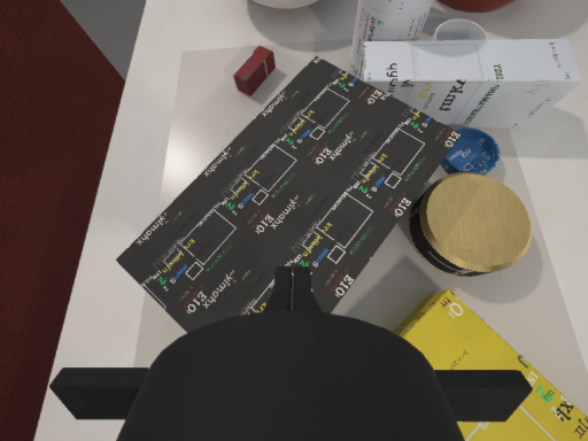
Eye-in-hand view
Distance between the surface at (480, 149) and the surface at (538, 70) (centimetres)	7.2 cm
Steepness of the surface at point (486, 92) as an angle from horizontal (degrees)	90 deg
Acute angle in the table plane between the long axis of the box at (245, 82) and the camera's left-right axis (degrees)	56 deg
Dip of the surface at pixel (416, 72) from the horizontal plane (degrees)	0 deg
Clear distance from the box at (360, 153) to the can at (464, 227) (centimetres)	0.6 cm
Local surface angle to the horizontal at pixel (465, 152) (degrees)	0 deg
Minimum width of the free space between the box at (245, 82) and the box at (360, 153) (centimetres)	7.4 cm
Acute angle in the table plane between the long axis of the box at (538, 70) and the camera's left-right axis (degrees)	4 deg
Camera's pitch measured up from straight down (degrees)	19 deg
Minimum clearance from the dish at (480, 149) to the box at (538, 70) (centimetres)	1.2 cm
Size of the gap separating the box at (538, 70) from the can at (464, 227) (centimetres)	6.9 cm
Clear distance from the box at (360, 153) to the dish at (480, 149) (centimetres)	2.0 cm
